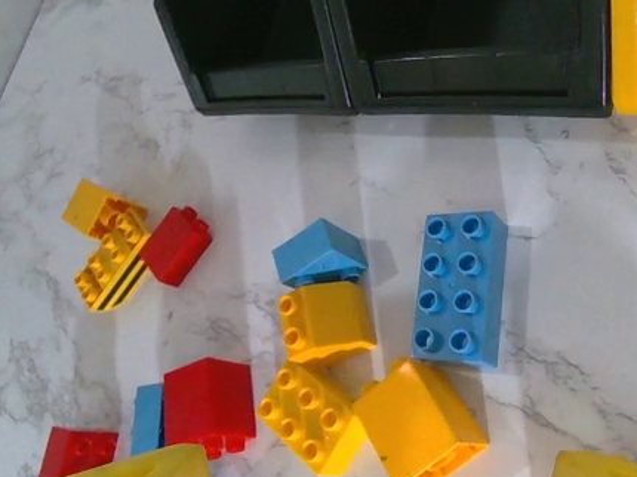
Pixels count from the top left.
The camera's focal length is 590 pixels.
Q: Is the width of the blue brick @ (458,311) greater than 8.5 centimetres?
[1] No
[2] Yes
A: [1] No
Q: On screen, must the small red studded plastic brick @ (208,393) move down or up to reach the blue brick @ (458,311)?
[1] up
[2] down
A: [1] up
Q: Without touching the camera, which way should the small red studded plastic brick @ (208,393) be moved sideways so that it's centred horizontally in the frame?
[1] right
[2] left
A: [1] right
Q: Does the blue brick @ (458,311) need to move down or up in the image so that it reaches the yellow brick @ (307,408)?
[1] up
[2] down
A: [2] down
